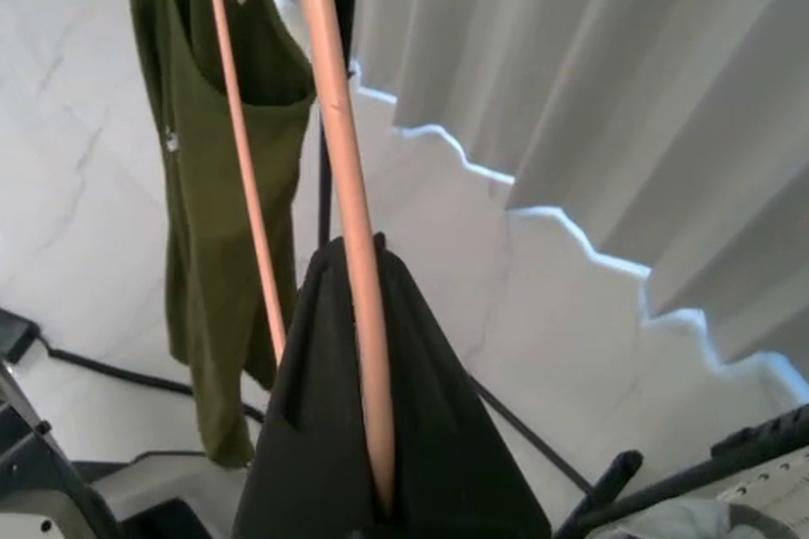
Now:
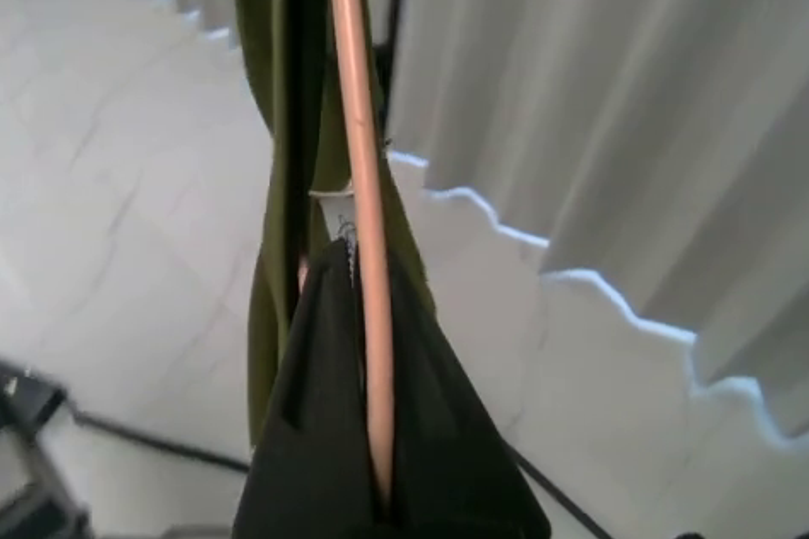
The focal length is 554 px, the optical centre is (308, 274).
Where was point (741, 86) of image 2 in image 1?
[704, 20]
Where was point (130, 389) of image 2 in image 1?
[102, 325]
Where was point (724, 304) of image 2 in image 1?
[677, 239]
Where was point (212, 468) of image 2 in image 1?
[179, 397]
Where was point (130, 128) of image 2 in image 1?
[95, 61]
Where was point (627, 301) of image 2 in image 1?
[587, 236]
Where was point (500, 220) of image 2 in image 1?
[469, 158]
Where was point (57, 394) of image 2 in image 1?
[30, 331]
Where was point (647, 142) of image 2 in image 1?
[612, 78]
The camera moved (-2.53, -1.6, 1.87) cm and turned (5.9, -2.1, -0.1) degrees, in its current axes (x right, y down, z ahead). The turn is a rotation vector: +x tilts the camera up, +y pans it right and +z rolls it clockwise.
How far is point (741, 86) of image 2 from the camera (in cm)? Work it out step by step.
Same point in image 1: (704, 20)
Lens distortion: too large to triangulate
Depth by eye ~ 93.9 cm
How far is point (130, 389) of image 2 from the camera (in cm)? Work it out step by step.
Same point in image 1: (102, 325)
Lens distortion: small
With the camera's turn undone = (102, 325) rotated by (-5.9, 2.1, 0.1) degrees = (122, 382)
Disparity in x = 122 - 130 = -8 px, too small to triangulate
Depth by eye ~ 123.4 cm
